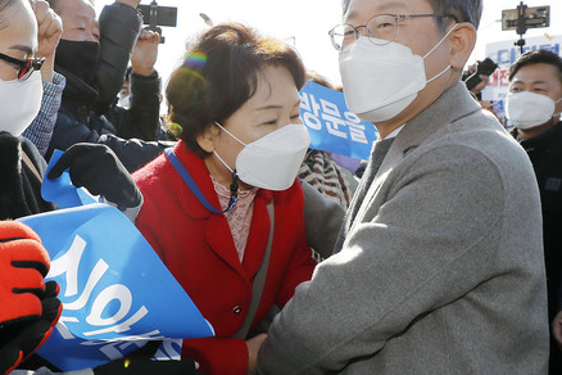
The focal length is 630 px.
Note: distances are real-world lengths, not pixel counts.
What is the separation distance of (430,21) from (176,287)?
1.14 meters

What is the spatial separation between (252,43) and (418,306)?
3.85ft

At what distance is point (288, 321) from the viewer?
1622 millimetres

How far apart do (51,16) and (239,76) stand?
35.7 inches

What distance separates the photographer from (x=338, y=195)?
343 cm

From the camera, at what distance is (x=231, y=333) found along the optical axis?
6.94 feet

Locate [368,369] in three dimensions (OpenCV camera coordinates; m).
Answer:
(0.23, 0.47, 1.62)

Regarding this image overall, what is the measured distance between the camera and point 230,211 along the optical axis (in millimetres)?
2281

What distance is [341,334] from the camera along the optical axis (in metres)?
1.51

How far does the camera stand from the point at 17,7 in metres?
1.71

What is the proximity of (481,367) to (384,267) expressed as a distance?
34 centimetres

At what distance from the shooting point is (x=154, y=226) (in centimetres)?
201

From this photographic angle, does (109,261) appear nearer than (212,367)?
Yes

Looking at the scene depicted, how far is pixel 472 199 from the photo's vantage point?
1498mm

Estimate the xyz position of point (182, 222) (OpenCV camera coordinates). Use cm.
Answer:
(-32, 12, 206)

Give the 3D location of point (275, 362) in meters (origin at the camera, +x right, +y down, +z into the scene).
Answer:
(-0.02, 0.47, 1.69)

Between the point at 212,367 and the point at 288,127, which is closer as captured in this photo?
the point at 212,367

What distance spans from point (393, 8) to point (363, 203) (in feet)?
1.98

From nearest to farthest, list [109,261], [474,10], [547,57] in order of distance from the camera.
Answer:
[109,261]
[474,10]
[547,57]

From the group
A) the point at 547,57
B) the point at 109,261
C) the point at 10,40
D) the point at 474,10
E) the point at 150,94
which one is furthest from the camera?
the point at 547,57

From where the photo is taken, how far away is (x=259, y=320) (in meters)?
2.23

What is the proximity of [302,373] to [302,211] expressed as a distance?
86cm
